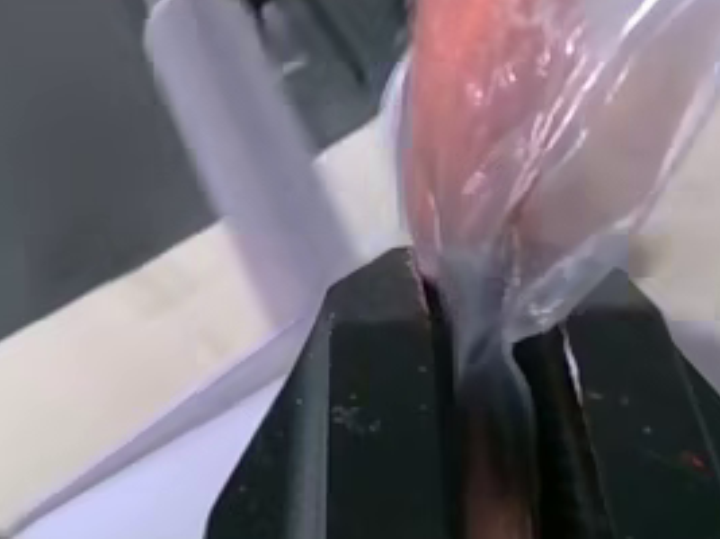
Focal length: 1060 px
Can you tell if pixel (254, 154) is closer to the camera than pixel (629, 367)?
No.
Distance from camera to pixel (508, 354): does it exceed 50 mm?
Yes.
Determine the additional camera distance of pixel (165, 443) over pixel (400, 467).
About 293 mm.
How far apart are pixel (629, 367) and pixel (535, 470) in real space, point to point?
About 9 mm.
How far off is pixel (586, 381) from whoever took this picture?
About 68 mm.
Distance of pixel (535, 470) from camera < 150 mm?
Yes.
